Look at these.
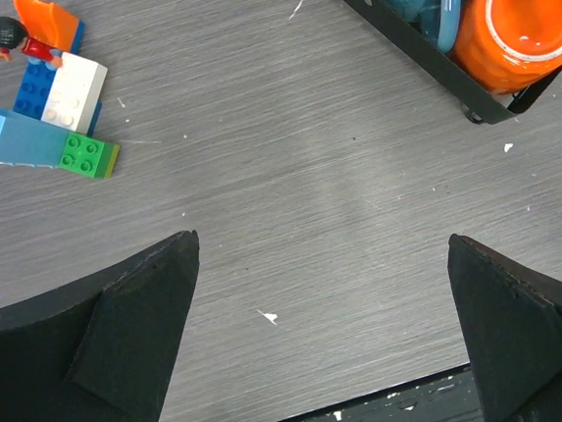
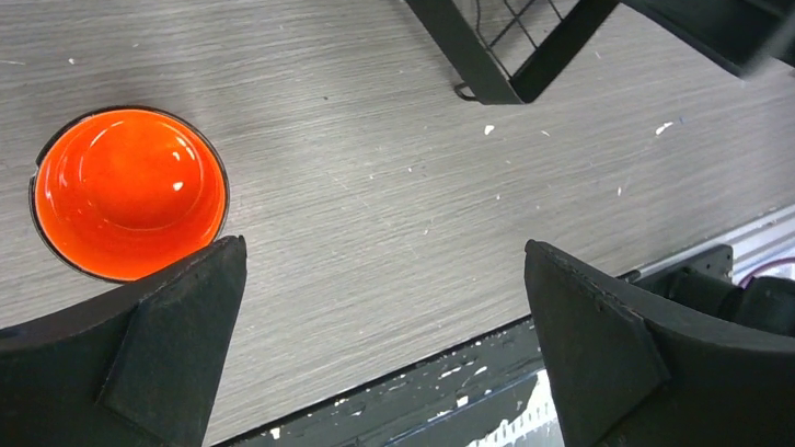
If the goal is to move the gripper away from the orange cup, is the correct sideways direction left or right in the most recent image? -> Right
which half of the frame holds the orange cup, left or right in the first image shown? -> Right
